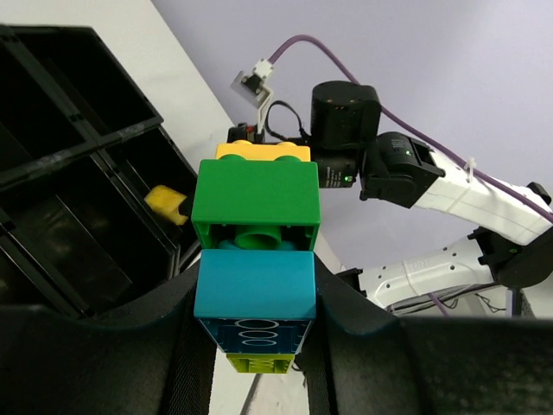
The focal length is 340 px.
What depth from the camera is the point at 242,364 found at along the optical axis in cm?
15.6

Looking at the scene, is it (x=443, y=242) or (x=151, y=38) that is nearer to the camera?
(x=151, y=38)

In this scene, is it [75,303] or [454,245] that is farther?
[454,245]

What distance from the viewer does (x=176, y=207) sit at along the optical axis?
380 millimetres

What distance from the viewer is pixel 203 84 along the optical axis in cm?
74.0

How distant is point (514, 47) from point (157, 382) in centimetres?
77.7

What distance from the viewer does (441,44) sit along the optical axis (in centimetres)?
63.2

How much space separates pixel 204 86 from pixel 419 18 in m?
0.447

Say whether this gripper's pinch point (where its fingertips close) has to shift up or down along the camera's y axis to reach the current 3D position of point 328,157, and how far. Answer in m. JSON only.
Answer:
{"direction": "up", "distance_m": 0.074}

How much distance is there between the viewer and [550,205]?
43.4cm

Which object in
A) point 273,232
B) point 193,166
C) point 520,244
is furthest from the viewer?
point 193,166

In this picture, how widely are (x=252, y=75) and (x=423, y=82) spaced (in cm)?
46.2

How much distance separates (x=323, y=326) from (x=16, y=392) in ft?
0.192

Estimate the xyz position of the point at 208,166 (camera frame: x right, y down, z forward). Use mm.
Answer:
(-18, -12, 94)

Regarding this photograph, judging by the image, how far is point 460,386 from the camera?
0.030 meters

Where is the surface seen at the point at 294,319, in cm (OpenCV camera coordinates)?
(0.5, 2.8, 8.6)

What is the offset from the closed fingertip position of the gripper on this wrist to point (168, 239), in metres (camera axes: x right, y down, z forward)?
(-0.110, 0.015, 0.217)

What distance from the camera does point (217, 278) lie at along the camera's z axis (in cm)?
9.0

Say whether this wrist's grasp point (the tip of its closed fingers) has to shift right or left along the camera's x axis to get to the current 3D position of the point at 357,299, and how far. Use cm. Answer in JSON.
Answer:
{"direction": "right", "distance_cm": 2.7}

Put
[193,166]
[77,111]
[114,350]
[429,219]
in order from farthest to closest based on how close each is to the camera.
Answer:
[429,219] → [193,166] → [77,111] → [114,350]

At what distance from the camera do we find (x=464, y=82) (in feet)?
2.133

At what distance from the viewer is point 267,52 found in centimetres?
71.4

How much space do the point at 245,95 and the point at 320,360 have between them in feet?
1.081

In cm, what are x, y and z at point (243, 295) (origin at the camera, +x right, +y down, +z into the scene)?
(-0.8, 2.2, 8.7)

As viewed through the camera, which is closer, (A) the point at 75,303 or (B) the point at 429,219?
(A) the point at 75,303

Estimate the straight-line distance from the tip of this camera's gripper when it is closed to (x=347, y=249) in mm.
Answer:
772

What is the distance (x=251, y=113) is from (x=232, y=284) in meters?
0.730
